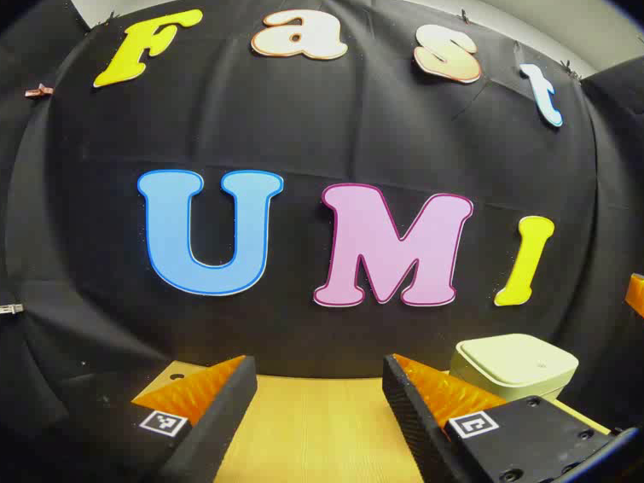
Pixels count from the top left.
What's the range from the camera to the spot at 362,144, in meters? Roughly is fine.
About 0.56 meters from the camera.
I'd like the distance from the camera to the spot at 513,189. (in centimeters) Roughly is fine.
59 centimeters or so.
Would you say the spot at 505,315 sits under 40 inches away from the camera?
Yes.
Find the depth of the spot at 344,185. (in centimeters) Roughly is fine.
Around 56 centimeters.
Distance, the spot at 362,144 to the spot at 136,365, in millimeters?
They're about 936 millimeters apart.
